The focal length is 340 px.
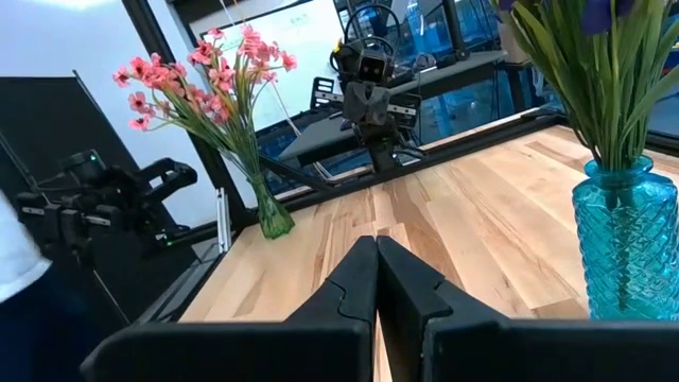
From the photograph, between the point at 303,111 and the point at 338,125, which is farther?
the point at 303,111

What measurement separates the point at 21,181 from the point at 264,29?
2054mm

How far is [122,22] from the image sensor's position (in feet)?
9.792

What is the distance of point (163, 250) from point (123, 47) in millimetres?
2917

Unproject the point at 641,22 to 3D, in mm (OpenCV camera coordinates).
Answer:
(151, -86, 175)

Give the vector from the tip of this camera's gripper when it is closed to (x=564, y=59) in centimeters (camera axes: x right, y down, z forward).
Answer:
(11.6, -9.4, 8.9)

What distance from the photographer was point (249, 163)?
0.634 meters

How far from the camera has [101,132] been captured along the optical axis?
8.298ft

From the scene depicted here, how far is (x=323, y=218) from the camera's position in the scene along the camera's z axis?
695 millimetres

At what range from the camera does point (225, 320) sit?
0.474 meters

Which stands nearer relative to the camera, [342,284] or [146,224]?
[342,284]

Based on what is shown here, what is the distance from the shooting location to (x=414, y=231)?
1.665 ft

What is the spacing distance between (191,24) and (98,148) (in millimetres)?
1577

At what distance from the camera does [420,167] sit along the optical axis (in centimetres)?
74.9

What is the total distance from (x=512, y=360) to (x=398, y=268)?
0.046 metres

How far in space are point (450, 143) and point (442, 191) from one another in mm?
227

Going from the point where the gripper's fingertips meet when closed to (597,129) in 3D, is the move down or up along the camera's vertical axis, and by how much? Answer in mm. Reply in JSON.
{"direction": "up", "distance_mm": 55}

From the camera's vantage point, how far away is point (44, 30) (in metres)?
2.458

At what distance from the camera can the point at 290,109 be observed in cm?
318.2

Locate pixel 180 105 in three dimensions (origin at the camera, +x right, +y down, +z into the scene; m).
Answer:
(-0.281, -0.145, 0.583)

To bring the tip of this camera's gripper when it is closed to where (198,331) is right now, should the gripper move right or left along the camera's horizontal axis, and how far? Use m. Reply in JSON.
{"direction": "left", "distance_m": 0.026}

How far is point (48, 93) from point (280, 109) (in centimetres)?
163.9

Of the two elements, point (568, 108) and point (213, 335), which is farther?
point (568, 108)

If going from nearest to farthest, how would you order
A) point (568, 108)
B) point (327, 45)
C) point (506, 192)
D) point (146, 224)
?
point (568, 108), point (506, 192), point (146, 224), point (327, 45)

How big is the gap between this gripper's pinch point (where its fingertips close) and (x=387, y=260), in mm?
23

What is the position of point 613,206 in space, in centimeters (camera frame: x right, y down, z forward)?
(16.4, 0.9, 21.0)

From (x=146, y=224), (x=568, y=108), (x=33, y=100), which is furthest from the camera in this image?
(x=33, y=100)
